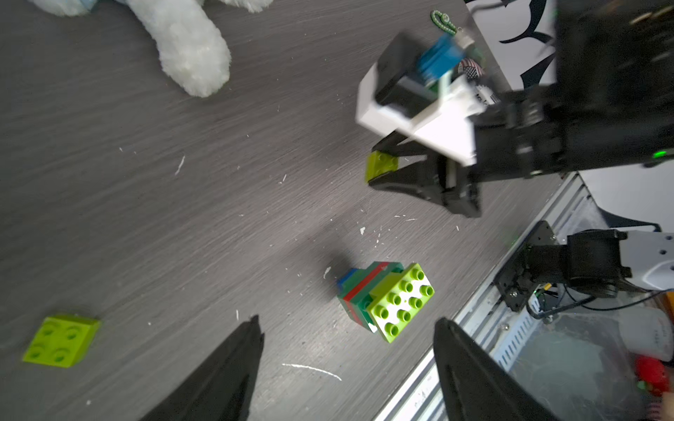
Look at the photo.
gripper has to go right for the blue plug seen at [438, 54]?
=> yes
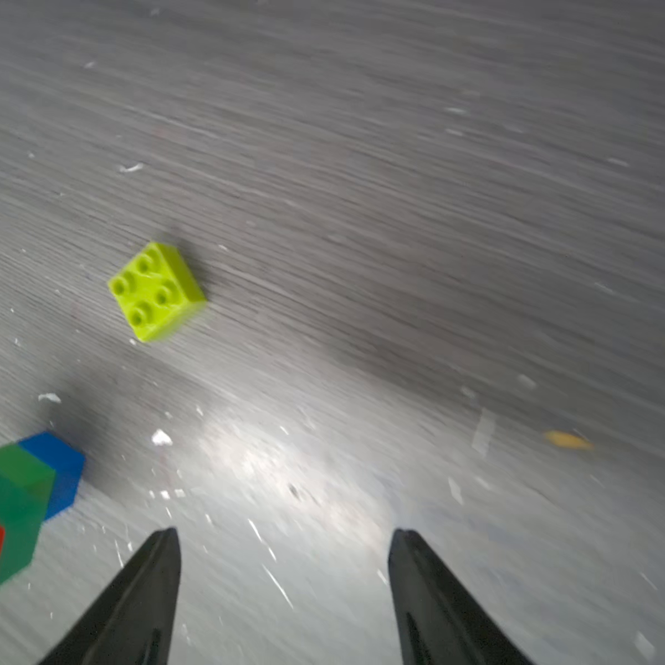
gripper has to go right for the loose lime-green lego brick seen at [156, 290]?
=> no
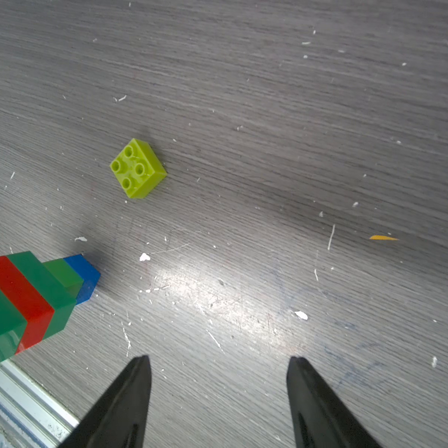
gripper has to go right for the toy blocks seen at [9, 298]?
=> no
